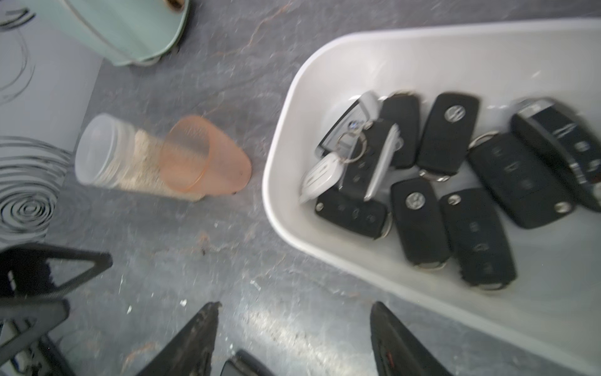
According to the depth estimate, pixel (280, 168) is 7.3 inches from the camera.
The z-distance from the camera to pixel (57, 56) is 19.5 inches.
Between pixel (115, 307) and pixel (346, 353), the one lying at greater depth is pixel (115, 307).
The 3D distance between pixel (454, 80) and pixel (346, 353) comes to 9.3 inches.
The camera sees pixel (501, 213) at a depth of 6.3 inches.
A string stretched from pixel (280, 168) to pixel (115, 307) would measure 14.4 inches.
